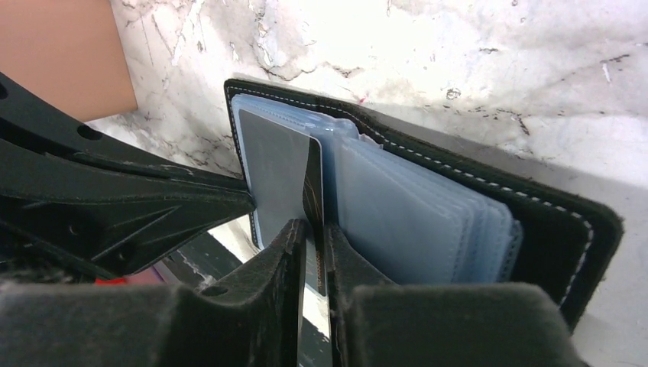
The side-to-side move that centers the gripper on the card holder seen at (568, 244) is 0.064 m right.
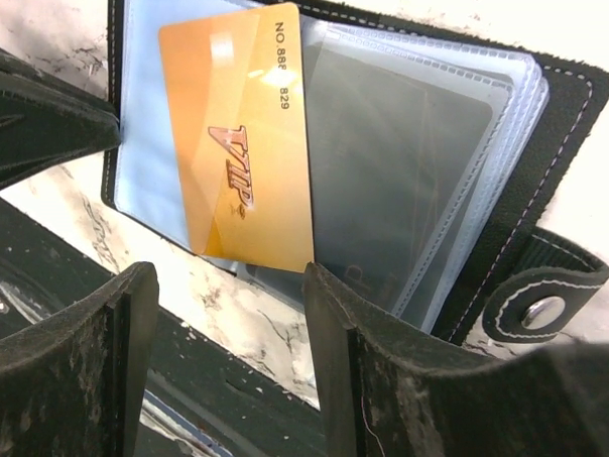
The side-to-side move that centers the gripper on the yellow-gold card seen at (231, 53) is 0.001 m right.
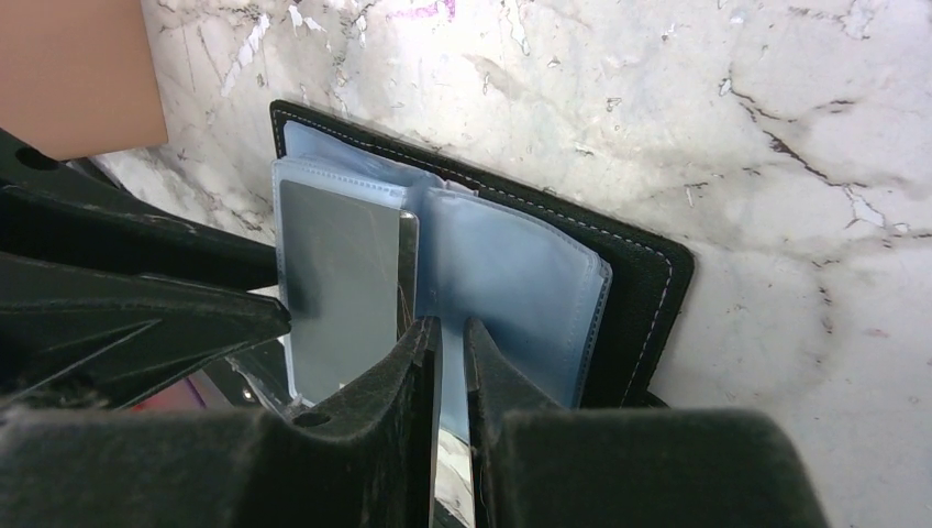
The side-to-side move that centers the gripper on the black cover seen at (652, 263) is 0.046 m right.
